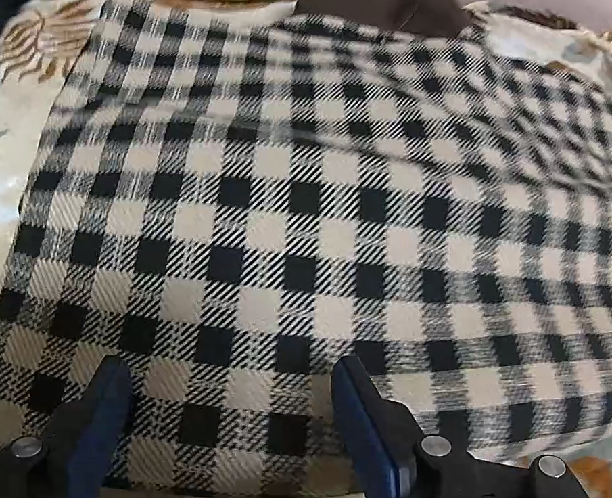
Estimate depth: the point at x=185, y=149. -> 16.0cm.
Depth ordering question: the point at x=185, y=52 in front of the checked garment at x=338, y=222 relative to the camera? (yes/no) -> No.
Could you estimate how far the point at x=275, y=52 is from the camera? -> 23.1cm.
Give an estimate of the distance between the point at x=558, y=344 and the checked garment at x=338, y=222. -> 10.7cm.
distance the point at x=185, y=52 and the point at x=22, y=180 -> 11.9cm.
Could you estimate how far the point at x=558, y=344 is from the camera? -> 14.9cm.
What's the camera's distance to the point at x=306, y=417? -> 12.6cm.
